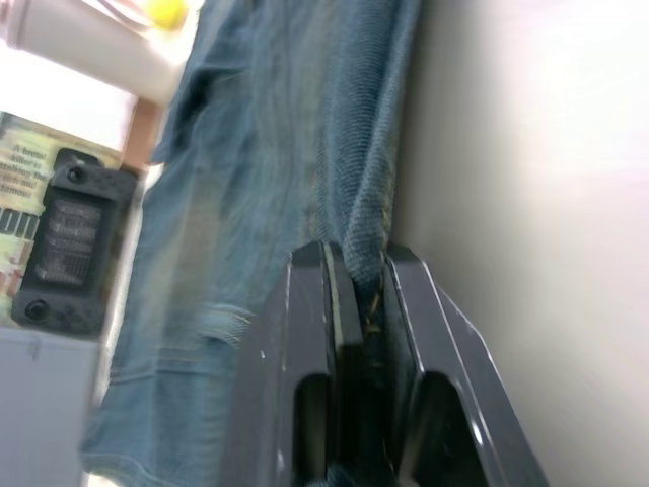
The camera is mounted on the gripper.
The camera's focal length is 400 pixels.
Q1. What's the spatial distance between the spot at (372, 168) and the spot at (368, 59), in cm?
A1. 3.4 cm

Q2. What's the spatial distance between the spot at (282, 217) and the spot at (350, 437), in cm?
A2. 9.1 cm

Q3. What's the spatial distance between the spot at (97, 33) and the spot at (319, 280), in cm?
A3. 52.0 cm

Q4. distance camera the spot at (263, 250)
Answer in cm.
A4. 15.0 cm

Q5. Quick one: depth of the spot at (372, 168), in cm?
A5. 8.6 cm

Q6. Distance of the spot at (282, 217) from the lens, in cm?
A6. 14.5 cm

